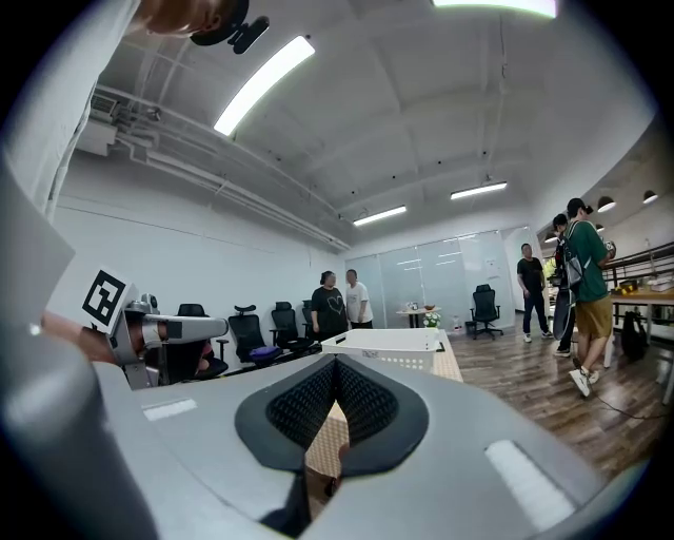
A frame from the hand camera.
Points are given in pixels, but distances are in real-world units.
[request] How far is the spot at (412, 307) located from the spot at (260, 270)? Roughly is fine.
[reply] 3.3 m
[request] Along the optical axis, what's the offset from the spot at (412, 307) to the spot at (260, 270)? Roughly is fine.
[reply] -0.7 m
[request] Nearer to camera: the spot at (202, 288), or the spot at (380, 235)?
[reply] the spot at (202, 288)
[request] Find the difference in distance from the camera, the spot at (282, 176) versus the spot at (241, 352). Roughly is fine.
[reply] 1.0 m
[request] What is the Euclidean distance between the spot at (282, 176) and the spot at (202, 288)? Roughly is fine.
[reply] 2.4 m
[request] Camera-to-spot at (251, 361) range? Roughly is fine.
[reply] 1.7 m
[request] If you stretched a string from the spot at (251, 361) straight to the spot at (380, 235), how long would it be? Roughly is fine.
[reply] 4.2 m
